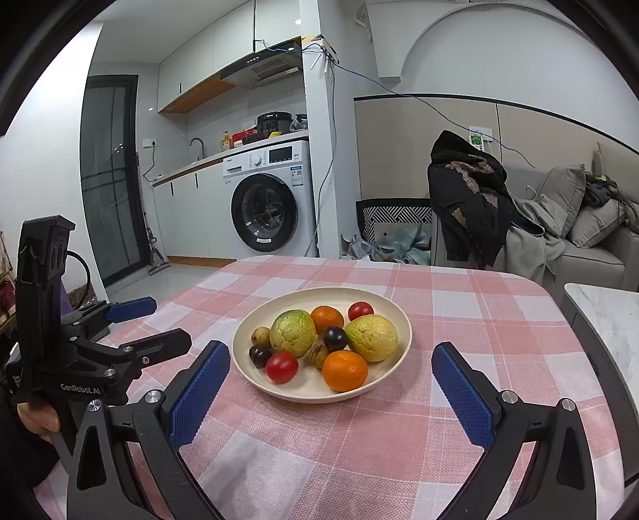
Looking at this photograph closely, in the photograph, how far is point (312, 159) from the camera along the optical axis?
1191 millimetres

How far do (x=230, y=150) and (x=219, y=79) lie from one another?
86.7 centimetres

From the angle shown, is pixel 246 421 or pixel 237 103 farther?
pixel 237 103

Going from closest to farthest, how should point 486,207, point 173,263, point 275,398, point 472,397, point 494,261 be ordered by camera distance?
point 472,397, point 275,398, point 486,207, point 494,261, point 173,263

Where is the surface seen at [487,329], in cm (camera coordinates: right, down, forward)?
(19.6, 6.6, 25.8)

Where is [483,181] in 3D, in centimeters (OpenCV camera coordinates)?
(64.9, -40.8, 84.0)

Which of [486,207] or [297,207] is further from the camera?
[297,207]

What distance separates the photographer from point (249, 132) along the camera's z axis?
1.592 meters

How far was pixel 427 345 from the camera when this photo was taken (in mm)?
254

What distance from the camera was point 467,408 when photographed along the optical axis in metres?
0.070

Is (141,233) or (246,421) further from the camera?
(141,233)

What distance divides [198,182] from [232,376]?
182.5 cm

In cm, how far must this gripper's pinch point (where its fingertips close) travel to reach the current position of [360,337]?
9.5

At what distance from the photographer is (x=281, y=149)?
1.189 m

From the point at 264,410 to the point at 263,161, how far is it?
134.5 cm

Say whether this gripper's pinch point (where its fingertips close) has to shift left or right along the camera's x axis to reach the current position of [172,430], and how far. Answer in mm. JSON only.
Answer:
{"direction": "left", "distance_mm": 51}

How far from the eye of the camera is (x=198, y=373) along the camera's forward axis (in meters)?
0.080

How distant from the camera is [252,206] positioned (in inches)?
58.06

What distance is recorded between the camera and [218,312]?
0.359m

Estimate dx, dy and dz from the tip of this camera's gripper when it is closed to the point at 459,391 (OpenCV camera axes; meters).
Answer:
(0.049, 0.008, -0.050)

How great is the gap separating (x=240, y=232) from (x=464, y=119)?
5.441 feet

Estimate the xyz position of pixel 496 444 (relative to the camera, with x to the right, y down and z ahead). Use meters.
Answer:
(0.045, 0.046, 0.044)

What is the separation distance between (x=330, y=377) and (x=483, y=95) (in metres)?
1.886

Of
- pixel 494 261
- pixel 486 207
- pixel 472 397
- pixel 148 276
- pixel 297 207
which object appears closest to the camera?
pixel 472 397

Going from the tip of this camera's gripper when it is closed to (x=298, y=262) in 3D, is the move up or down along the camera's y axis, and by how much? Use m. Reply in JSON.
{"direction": "up", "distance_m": 0.067}

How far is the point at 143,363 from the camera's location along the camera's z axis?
11.0 centimetres

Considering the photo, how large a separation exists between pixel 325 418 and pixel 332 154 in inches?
48.39
